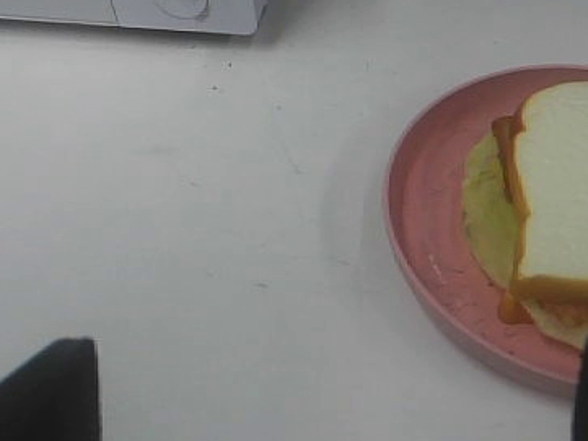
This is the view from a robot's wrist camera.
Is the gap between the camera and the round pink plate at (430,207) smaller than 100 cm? Yep
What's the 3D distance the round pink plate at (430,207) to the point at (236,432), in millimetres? Approximately 157 mm.
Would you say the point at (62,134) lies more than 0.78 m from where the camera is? Nope
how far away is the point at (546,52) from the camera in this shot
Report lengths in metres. It's about 0.532 m away.
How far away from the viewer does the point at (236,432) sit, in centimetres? It's 37.9 cm away.
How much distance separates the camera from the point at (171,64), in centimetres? I'd say 54.3 cm.
